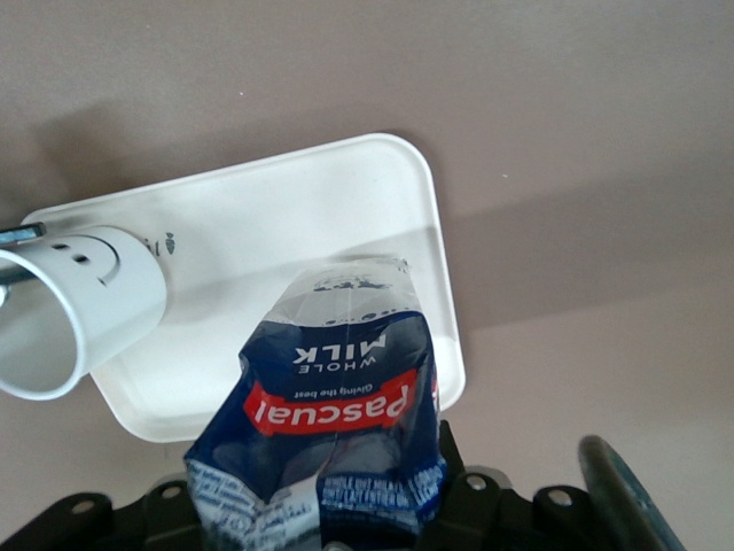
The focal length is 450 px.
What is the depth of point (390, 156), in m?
0.278
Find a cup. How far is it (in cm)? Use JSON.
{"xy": [83, 292], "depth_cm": 25.2}
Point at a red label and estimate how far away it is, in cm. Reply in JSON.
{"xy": [273, 416], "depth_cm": 13.0}
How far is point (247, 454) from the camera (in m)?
0.116
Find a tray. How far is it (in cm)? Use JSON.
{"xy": [231, 232], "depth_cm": 31.1}
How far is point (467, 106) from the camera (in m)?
0.268
